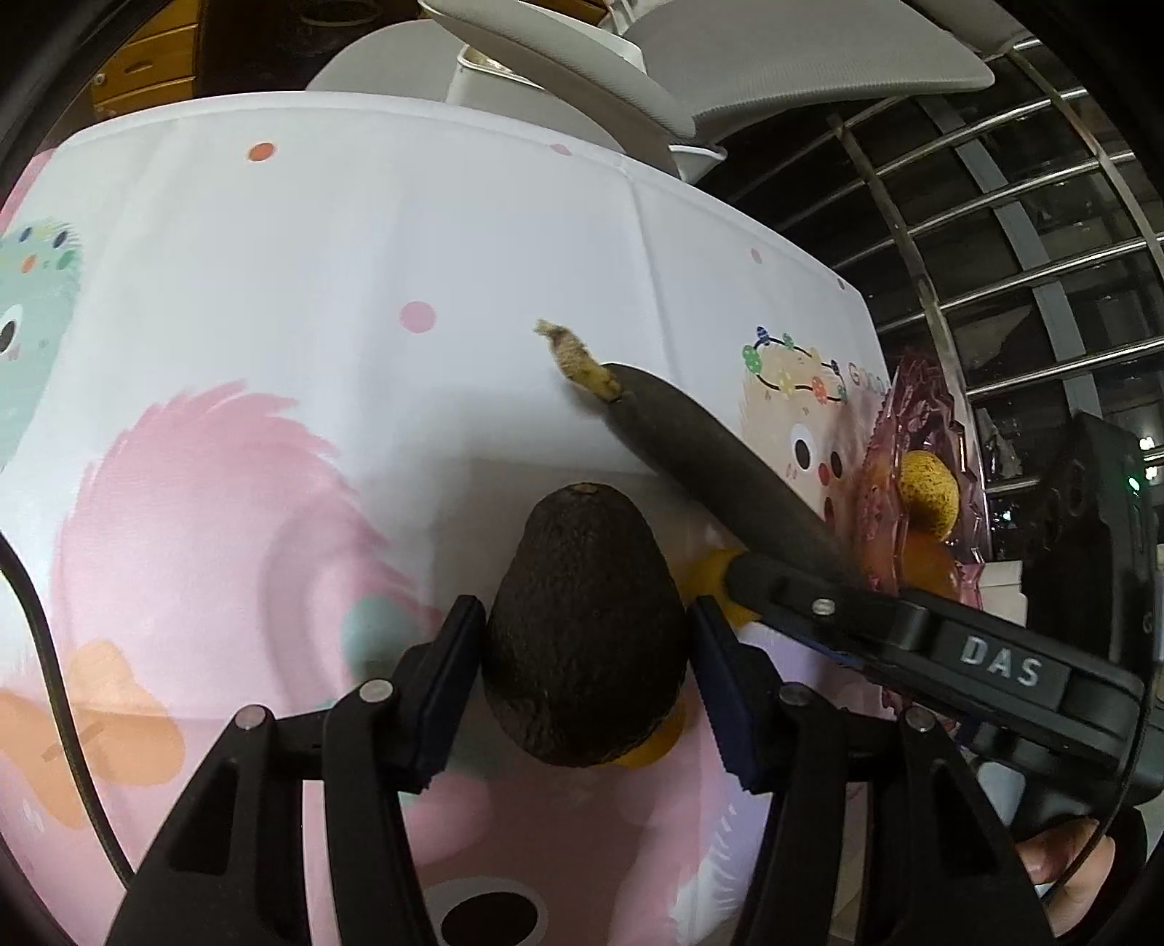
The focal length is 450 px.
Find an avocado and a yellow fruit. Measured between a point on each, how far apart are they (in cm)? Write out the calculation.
Avocado: at (583, 665), depth ≈ 9.1 cm
Yellow fruit: at (927, 487), depth ≈ 20.7 cm
Offset across the image ≈ 20.8 cm
Depth offset = 20.7 - 9.1 = 11.6 cm
Total distance = √(offset across the image² + depth offset²) = √(20.8² + 11.6²) = 23.8 cm
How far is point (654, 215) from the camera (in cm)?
20.8
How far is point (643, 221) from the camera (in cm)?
20.2
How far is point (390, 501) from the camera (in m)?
0.126
